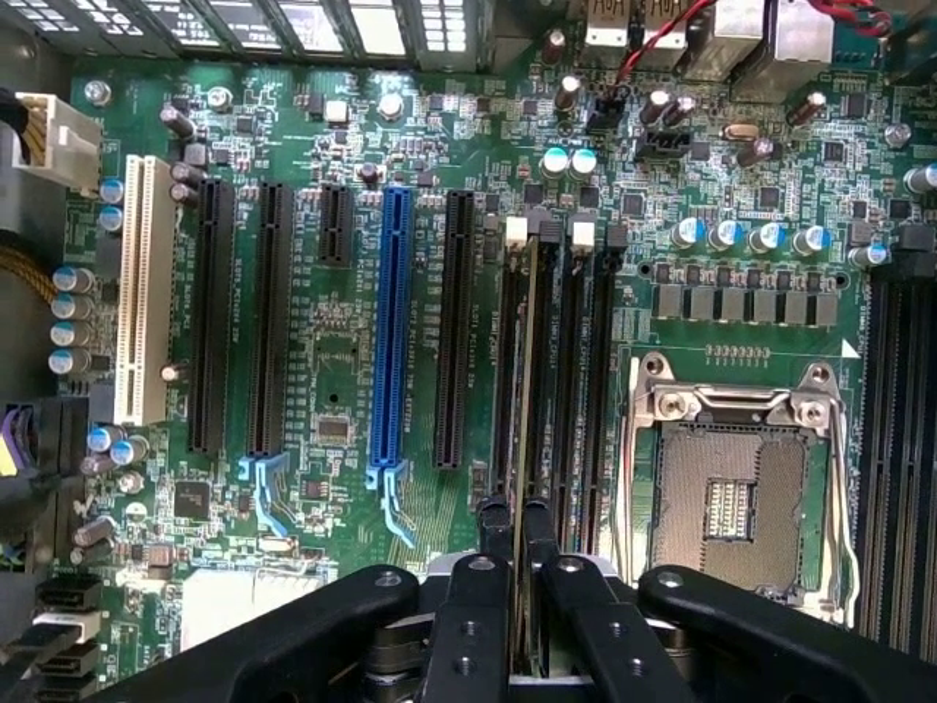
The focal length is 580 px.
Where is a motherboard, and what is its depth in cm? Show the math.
Position in the image: (431, 293)
Edge pixels: (61, 373), (865, 343)
Apparent size = √((865 − 61)² + (373 − 343)²) = 805 px
Actual size ≈ 26.8 cm
Distance = focal length × actual size ÷ apparent size = 580 × 26.8 ÷ 805 = 19.3 cm
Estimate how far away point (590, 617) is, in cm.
9.0
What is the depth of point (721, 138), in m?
0.192
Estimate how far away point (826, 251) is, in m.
0.192
